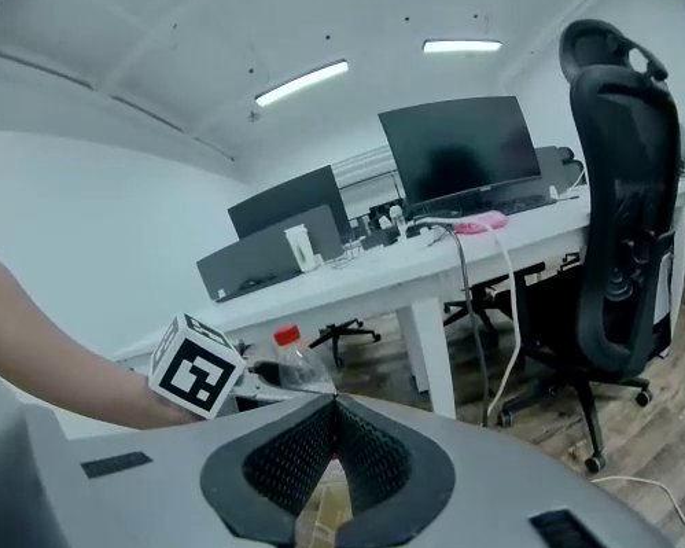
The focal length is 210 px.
(1) What distance separates the bottle at (294, 352) from the camera, in inches? Return JSON.
Solution: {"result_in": 9.5}
(2) What distance separates the point at (238, 209) from the camera, in inches? Return JSON.
Solution: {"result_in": 41.5}
(3) What distance separates the point at (486, 263) from the camera, in inches? Return JSON.
Solution: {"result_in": 12.8}
(4) What distance separates the point at (227, 243) from the camera, in inches? Return JSON.
Solution: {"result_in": 100.3}
(5) What distance separates the point at (212, 161) from the camera, in inches? Return JSON.
Solution: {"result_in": 108.0}
(6) What distance separates the point at (312, 409) from the camera, in inches? Return JSON.
Solution: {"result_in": 3.4}
